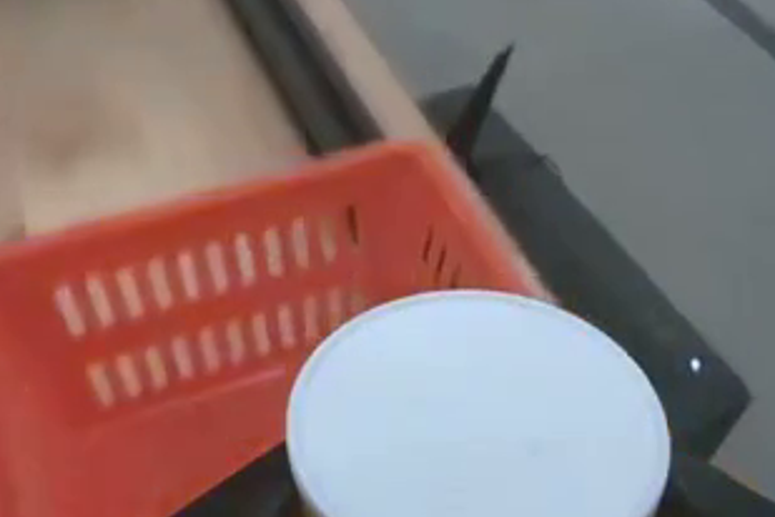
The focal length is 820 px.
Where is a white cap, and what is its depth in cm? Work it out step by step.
Location: (477, 437)
Edges: (289, 455), (668, 455)
Span in the image = 668 - 289 = 379 px
Physical span ~ 4.1 cm
Distance = focal length * physical span / span in the image = 820 * 4.1 / 379 = 8.9 cm
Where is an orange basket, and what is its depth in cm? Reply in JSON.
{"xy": [139, 325], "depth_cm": 19.3}
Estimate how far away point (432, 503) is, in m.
0.084
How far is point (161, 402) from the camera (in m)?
0.209
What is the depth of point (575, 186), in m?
1.493
